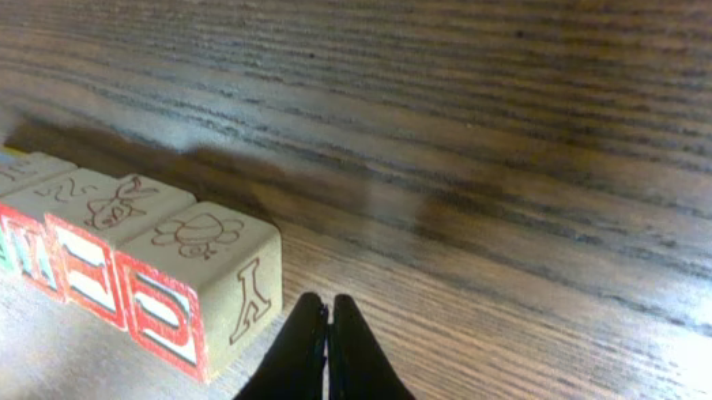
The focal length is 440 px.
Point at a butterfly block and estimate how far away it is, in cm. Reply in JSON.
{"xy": [199, 268], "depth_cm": 10.3}
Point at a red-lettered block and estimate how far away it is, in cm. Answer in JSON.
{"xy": [21, 208], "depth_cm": 13.0}
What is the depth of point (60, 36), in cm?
14.7
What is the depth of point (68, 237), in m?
0.119
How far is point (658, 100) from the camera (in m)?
0.070
